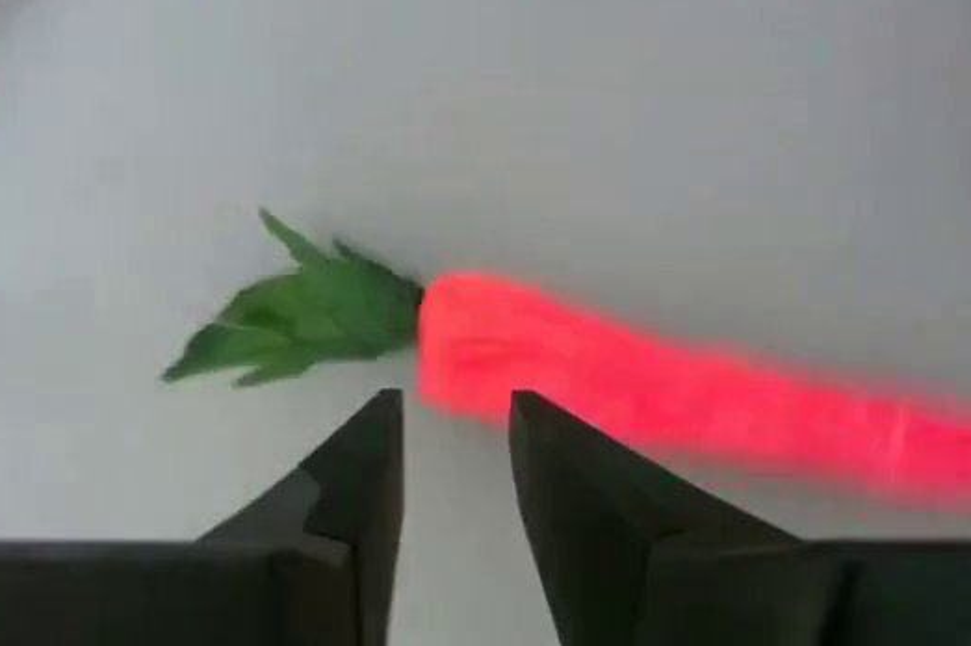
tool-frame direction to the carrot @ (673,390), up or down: down
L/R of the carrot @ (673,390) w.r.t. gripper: right
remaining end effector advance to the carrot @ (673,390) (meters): 0.05
